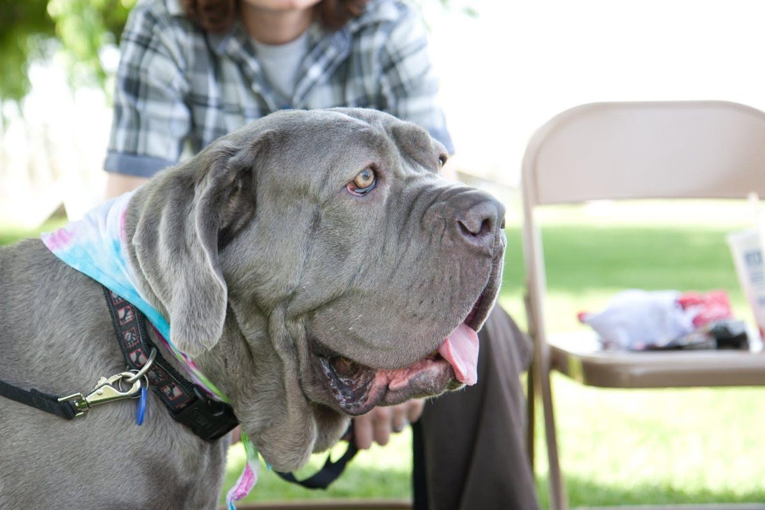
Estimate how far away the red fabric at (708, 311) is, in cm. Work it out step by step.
Opposite edges: (679, 304), (730, 304)
Actual span ≈ 20.5 cm
Apparent span = 730 - 679 = 51 px
Focal length ≈ 820 px
Distance from the camera = focal length · actual span / apparent span = 820 · 20.5 / 51 = 329.6 cm
